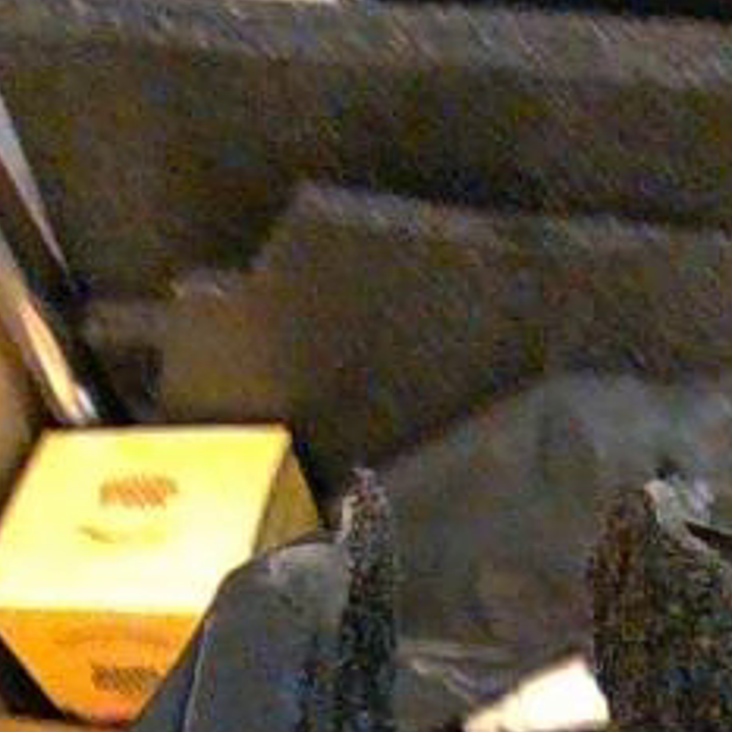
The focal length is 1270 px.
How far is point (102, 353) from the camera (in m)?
0.457
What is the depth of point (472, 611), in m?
0.473
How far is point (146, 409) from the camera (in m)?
0.466
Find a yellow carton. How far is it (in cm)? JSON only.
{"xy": [127, 523], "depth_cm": 42.0}
